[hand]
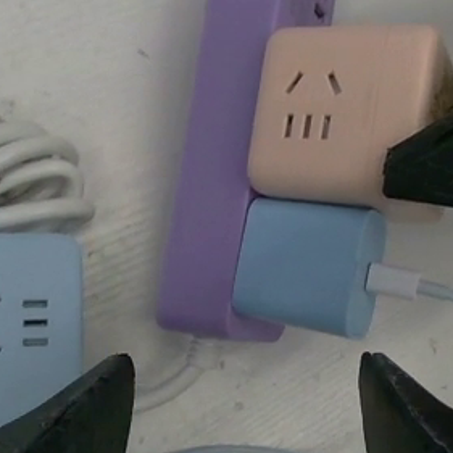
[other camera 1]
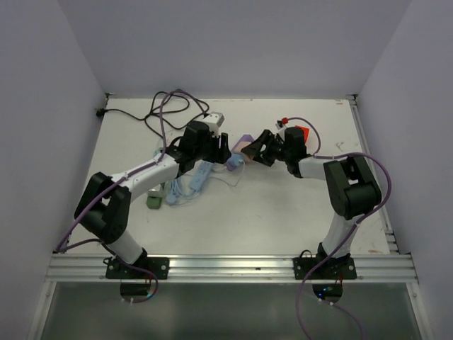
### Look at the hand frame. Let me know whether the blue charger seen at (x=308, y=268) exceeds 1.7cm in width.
Yes

